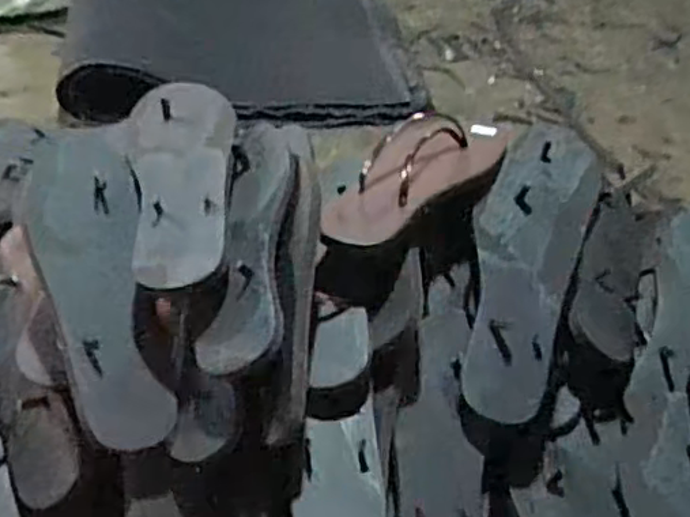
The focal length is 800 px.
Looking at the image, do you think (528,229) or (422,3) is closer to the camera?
(528,229)

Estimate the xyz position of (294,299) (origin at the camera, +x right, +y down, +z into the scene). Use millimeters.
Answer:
(-39, 32, 610)

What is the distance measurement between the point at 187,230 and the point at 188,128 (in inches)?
4.73

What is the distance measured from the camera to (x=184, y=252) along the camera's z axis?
0.60 metres

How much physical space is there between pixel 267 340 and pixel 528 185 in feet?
1.05

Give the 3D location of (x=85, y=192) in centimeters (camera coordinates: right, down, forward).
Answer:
(-20.8, -5.3, 63.8)

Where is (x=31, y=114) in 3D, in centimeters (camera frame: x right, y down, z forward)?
(-45.5, -20.9, 116.0)

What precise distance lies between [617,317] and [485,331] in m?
0.16

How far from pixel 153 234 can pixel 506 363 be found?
31.7 centimetres

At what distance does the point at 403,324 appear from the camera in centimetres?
68.3

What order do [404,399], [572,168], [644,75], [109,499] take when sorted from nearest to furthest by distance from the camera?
1. [109,499]
2. [404,399]
3. [572,168]
4. [644,75]

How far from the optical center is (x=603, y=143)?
1242mm

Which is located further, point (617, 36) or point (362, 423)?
point (617, 36)

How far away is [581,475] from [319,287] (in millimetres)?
295

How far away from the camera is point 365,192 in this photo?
70.0cm

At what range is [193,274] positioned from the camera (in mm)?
588

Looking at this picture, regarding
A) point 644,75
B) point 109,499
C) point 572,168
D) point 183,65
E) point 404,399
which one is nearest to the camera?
point 109,499

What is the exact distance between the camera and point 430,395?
68.6cm

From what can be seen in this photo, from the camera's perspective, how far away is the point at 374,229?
0.68 m

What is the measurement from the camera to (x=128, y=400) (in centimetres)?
59.9

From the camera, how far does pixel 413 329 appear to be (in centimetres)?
68.5

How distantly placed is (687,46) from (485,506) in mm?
1165

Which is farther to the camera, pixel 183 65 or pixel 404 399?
pixel 183 65
